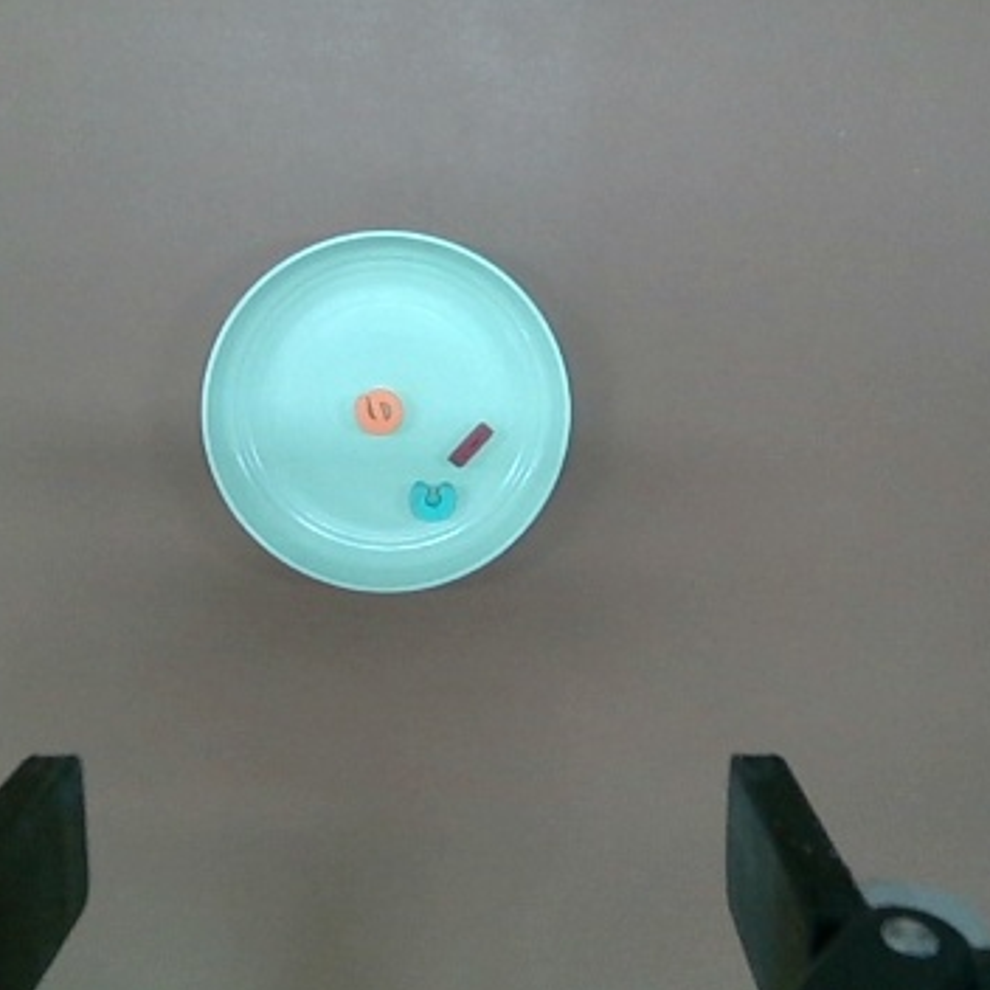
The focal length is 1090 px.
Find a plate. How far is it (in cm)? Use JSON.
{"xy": [347, 487], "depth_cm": 61.5}
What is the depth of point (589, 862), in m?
0.660
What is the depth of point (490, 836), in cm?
65.3
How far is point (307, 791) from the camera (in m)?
0.641
